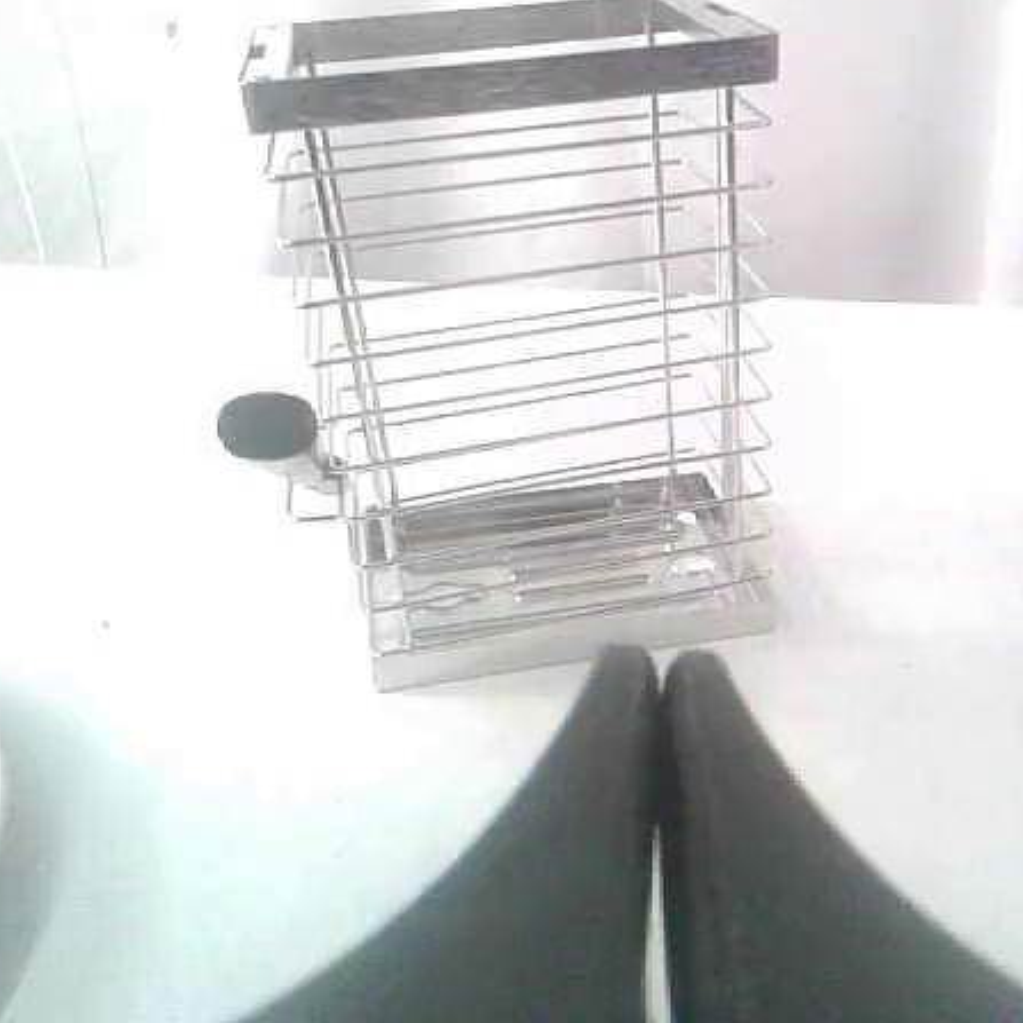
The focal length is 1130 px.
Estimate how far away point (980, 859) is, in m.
0.33
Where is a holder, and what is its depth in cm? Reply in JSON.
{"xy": [527, 337], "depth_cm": 65.8}
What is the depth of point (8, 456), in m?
0.54
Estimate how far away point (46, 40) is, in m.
0.68
